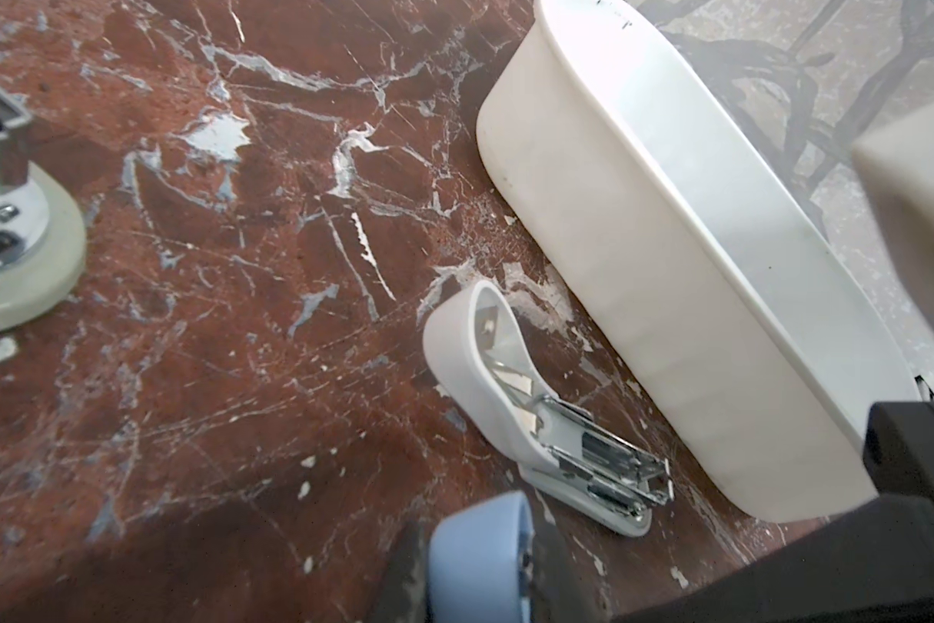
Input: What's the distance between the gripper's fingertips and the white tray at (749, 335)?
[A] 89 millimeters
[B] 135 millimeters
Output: B
